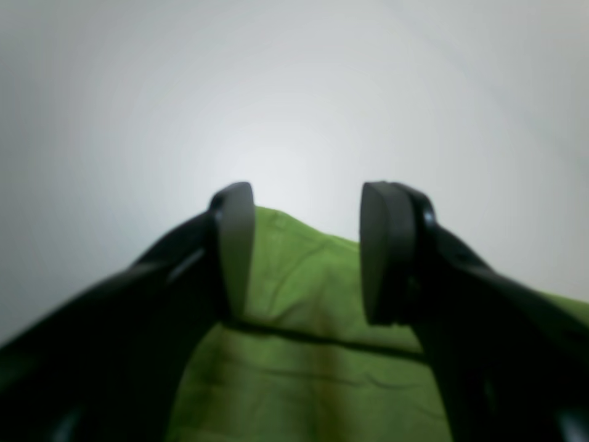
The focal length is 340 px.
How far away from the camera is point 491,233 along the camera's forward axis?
0.699 feet

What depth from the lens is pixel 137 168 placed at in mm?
200

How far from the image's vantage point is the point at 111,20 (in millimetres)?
243

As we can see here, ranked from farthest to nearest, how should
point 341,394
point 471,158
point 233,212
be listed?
point 471,158
point 341,394
point 233,212

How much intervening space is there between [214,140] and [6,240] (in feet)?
0.393

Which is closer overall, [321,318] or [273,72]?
[321,318]

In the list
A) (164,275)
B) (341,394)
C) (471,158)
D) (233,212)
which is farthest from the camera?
(471,158)

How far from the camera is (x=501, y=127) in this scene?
0.251 meters

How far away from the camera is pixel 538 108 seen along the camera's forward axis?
265 millimetres

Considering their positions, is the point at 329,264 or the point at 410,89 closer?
the point at 329,264

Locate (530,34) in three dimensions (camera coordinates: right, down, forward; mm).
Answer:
(222, -175, 303)

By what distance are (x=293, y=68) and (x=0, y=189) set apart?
19.4cm

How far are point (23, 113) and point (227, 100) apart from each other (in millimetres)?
119

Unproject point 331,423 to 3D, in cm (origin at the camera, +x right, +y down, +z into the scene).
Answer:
(1.8, 9.8, 16.0)

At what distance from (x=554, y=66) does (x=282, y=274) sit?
1.026 ft

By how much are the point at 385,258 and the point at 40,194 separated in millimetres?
192

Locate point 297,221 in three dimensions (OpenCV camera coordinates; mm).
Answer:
(2, 0, 198)

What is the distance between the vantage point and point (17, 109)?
0.676 feet

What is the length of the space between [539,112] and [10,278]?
1.218 feet

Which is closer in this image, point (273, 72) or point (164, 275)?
point (164, 275)

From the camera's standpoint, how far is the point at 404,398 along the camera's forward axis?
6.62 inches

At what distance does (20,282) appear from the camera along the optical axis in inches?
6.62

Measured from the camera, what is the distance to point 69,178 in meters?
0.193
